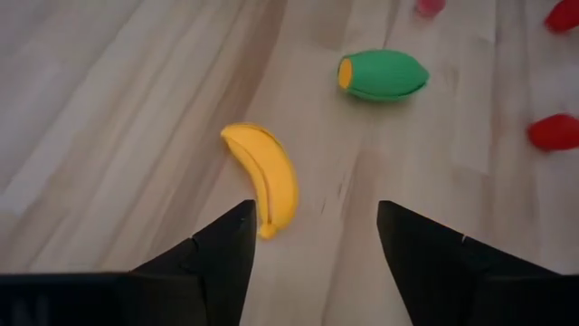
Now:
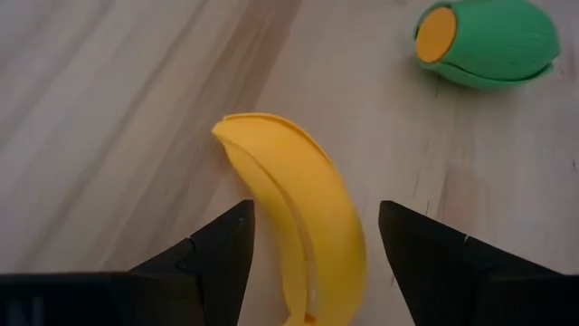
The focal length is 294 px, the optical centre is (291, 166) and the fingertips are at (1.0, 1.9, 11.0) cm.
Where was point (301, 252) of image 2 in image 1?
[266, 197]
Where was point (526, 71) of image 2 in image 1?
[405, 90]
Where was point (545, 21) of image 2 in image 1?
[412, 62]
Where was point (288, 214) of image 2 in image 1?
[260, 178]
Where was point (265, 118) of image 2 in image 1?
[248, 128]
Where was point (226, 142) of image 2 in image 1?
[229, 140]
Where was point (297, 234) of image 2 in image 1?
[264, 188]
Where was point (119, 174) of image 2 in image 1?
[170, 165]
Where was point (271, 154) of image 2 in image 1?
[255, 148]
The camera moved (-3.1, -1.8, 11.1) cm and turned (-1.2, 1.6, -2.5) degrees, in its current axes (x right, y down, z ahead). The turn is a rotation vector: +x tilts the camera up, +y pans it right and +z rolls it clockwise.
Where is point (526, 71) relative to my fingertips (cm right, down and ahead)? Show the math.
In image 1: (405, 90)
Lens distortion: small
Corrected for the turn = (405, 90) rotated by (1.2, -1.6, 2.5) degrees = (400, 89)
Disparity in x = 400 − 526 = -126 px
Pixels from centre = 400 − 291 = 109 px
Depth = (focal length × move right − pixels from centre × move ahead) ÷ disparity = (294 × (-3.1) − 109 × 11.1) ÷ (-126) = (-911.4 − 1209.9) ÷ (-126) = -2121.3 ÷ (-126) = 16.8 cm
Right of the camera ≈ 13.7 cm
Down from the camera ≈ -5.5 cm
Offset = (right, down, depth) − fingertips = (13.7, -5.5, 16.8) − (1.0, 1.9, 11.0) = (12.7, -7.4, 5.8) cm
Is that point where the fingertips would close? no
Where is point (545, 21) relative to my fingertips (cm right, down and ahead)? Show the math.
In image 1: (412, 62)
Lens distortion: small
Corrected for the turn = (412, 62) rotated by (1.2, -1.6, 2.5) degrees = (408, 61)
Disparity in x = 408 − 545 = -137 px
Pixels from centre = 408 − 291 = 117 px
Depth = (focal length × move right − pixels from centre × move ahead) ÷ disparity = (294 × (-3.1) − 117 × 11.1) ÷ (-137) = (-911.4 − 1298.7) ÷ (-137) = -2210.1 ÷ (-137) = 16.1 cm
Right of the camera ≈ 14.1 cm
Down from the camera ≈ -8.0 cm
Offset = (right, down, depth) − fingertips = (14.1, -8.0, 16.1) − (1.0, 1.9, 11.0) = (13.1, -9.9, 5.1) cm
Is that point where the fingertips would close? no
